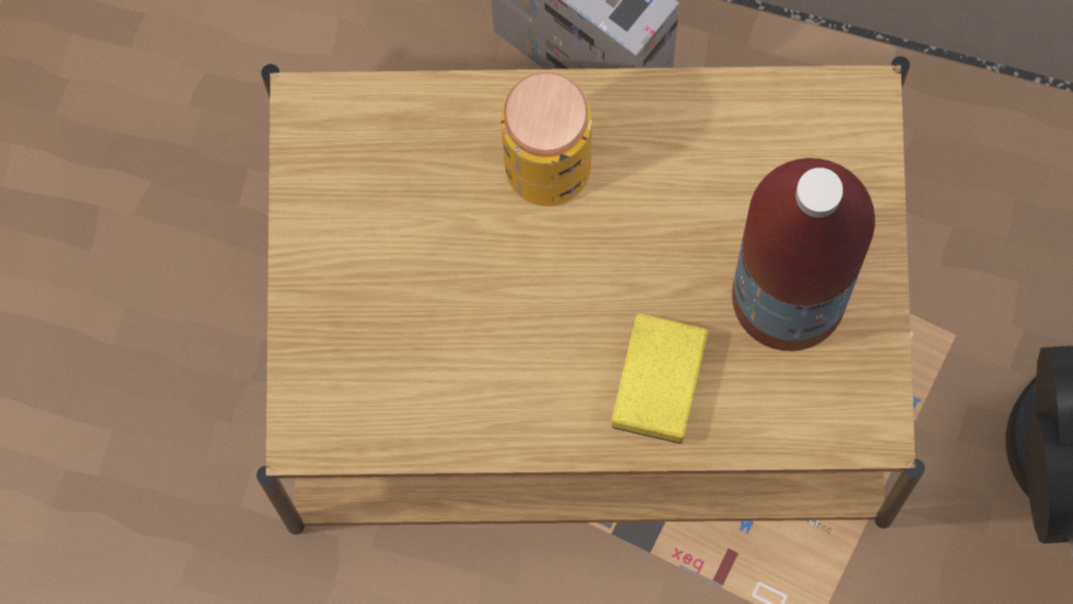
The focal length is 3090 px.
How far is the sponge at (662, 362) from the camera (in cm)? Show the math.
Real size ≈ 8.9 cm
Edge pixels: (646, 436), (672, 321)
Apparent size = √((672 − 646)² + (436 − 321)²) = 118 px
Depth = focal length × real size ÷ apparent size = 3090 × 8.9 ÷ 118 = 233.1 cm
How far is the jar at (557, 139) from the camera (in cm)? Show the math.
Real size ≈ 6.5 cm
Edge pixels: (502, 139), (591, 139)
Apparent size = 591 − 502 = 89 px
Depth = focal length × real size ÷ apparent size = 3090 × 6.5 ÷ 89 = 225.7 cm
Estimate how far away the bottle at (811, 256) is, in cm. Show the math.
Real size ≈ 8.5 cm
Edge pixels: (742, 241), (861, 267)
Apparent size = √((861 − 742)² + (267 − 241)²) = 122 px
Depth = focal length × real size ÷ apparent size = 3090 × 8.5 ÷ 122 = 215.3 cm
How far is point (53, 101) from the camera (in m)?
2.667
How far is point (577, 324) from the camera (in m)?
2.359
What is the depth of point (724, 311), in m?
2.360
